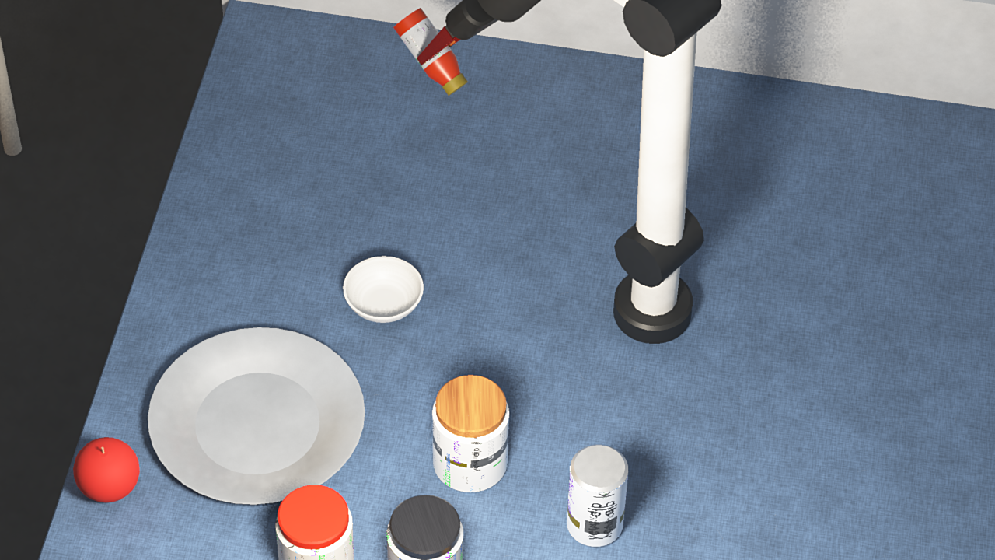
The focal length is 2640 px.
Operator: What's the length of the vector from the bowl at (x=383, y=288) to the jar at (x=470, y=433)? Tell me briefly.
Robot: Around 0.34 m, point to point.
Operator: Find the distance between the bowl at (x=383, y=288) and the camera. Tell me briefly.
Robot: The depth is 3.30 m.
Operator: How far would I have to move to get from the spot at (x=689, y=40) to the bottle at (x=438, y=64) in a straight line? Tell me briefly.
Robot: I'd say 0.47 m.
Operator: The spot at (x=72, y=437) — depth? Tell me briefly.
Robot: It's 3.92 m away.
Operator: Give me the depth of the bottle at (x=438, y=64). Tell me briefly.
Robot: I'd estimate 3.26 m.
